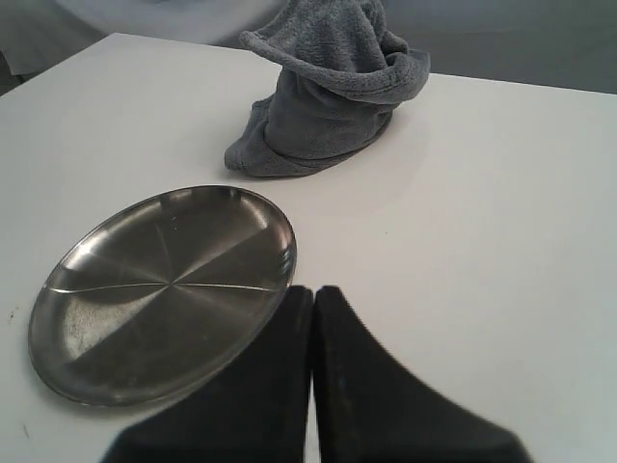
Question: To hold on to the plate @ (x=159, y=288) for as long as possible while panning, which way should the camera go, left or right?
Answer: left

Question: Sliding the camera sideways to get the plate @ (x=159, y=288) out of the shot quickest, which way should it move, right or left?
Answer: right

